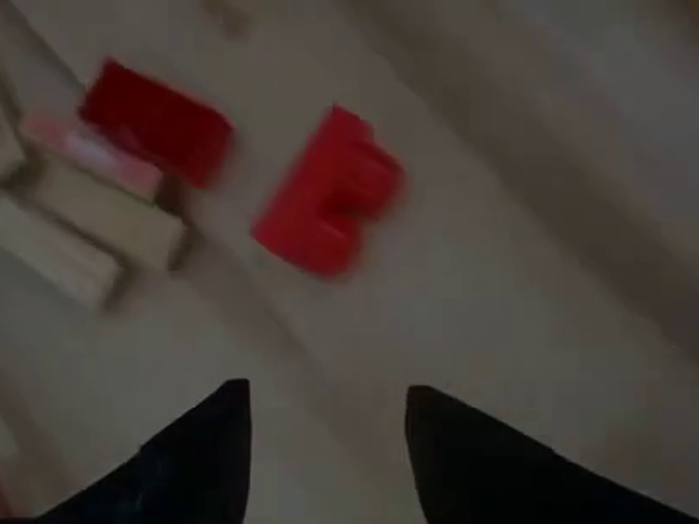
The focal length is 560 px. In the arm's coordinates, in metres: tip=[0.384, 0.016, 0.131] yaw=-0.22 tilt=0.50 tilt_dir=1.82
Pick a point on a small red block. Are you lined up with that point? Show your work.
Small red block: at (340, 187)
Spot straight below the gripper: (377, 375)
Gap right in the picture ≈ -0.013 m
Gap up in the picture ≈ 0.075 m
Picture right, in the arm's axes = (cos(yaw), sin(yaw)) = (cos(-0.22), sin(-0.22)) = (0.976, -0.218)
Picture up, in the arm's axes = (-sin(yaw), cos(yaw)) = (0.218, 0.976)
Move = gap right · picture right + gap up · picture up = -0.013 · (0.976, -0.218) + 0.075 · (0.218, 0.976) = (0.004, 0.076) m
Target = tip + move = (0.384, 0.016) + (0.004, 0.076) = (0.388, 0.092) m
Length of the move = √(0.004² + 0.076²) = 0.076 m
Lined up (within 0.02 m)? 0.076 ≥ 0.02, so no
